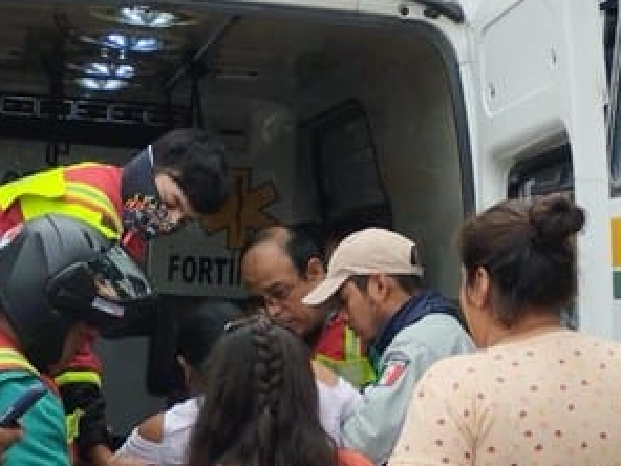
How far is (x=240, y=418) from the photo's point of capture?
2733 millimetres

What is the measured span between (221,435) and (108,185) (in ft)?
5.01

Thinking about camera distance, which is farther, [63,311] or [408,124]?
[408,124]

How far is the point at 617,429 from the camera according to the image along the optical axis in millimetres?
2574

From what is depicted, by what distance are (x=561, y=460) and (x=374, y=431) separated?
0.83 metres

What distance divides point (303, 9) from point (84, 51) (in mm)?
2204

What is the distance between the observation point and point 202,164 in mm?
4144

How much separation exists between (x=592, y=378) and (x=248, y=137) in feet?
14.5

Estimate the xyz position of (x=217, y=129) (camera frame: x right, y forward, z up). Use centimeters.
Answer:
(-43, 682, 48)

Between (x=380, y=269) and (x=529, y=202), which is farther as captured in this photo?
(x=380, y=269)

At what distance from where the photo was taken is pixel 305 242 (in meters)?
4.66

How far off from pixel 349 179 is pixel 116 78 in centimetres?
115

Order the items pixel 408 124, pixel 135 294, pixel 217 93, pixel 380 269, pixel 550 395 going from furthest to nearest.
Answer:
pixel 217 93 > pixel 408 124 > pixel 380 269 > pixel 135 294 > pixel 550 395

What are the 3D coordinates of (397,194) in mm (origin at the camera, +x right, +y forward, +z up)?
(331, 5712, 148)

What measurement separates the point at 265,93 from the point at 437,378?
4.27 metres

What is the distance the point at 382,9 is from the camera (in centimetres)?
415

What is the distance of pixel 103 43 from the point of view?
19.4 feet

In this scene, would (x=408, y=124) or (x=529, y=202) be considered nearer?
(x=529, y=202)

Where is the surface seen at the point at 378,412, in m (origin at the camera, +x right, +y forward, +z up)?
(0.15, 3.32, -0.40)

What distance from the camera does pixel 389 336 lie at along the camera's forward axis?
3.71 meters

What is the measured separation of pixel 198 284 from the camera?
6.83 meters

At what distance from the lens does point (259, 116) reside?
6869 mm

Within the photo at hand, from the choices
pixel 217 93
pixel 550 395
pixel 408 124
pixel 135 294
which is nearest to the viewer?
pixel 550 395
